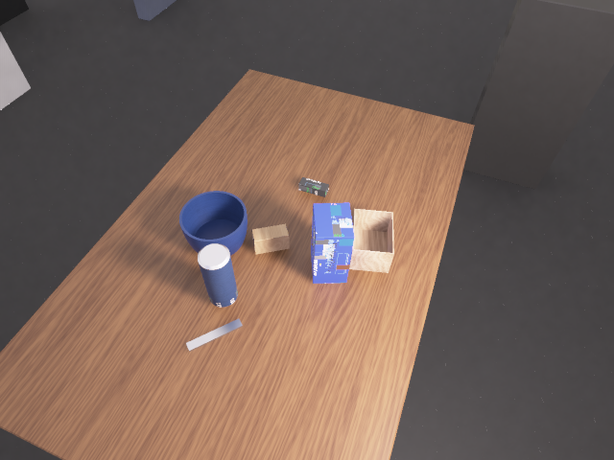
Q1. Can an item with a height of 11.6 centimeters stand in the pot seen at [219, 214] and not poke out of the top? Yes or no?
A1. No.

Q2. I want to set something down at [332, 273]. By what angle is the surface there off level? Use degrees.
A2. 90 deg.

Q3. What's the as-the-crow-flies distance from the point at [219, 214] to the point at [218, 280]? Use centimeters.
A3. 23.2 centimeters.

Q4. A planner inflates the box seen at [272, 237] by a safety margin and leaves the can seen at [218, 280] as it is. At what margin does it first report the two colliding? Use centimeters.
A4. 8.2 centimeters.

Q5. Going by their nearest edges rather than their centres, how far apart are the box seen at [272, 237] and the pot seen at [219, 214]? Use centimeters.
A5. 1.1 centimeters.

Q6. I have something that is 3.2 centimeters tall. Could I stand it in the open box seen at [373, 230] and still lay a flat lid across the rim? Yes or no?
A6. Yes.

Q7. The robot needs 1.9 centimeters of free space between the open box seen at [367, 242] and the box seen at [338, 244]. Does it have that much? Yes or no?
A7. No.

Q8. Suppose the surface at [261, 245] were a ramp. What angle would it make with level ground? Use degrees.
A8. 89 deg.

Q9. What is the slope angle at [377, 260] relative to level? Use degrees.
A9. 90 deg.

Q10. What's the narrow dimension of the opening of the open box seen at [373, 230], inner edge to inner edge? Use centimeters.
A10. 7.2 centimeters.

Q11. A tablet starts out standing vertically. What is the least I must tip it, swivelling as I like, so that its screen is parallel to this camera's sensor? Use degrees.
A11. 52 deg.

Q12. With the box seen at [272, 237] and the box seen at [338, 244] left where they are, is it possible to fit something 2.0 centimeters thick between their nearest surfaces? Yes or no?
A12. Yes.

